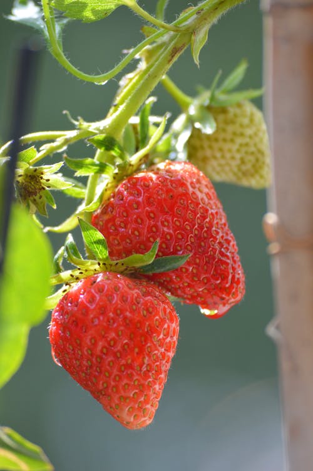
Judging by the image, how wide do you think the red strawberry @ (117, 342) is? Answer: 3 centimeters
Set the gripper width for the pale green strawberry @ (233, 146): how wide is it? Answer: 2 centimeters
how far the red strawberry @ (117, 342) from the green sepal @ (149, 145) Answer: 5 centimeters
